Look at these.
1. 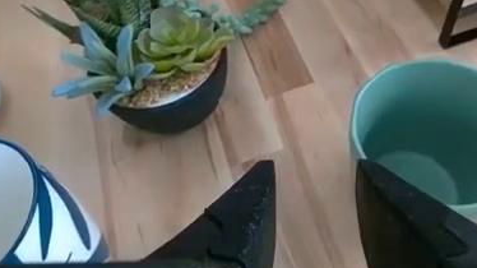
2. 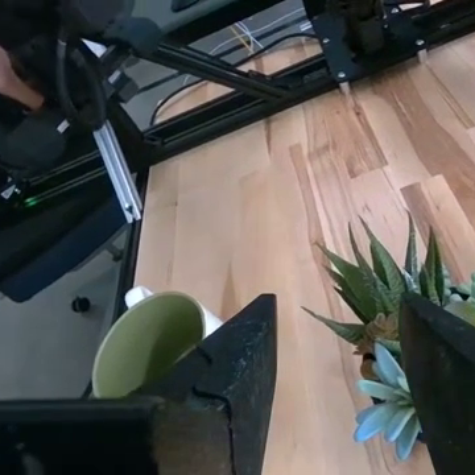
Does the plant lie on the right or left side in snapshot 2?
right
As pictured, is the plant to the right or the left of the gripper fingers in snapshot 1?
left
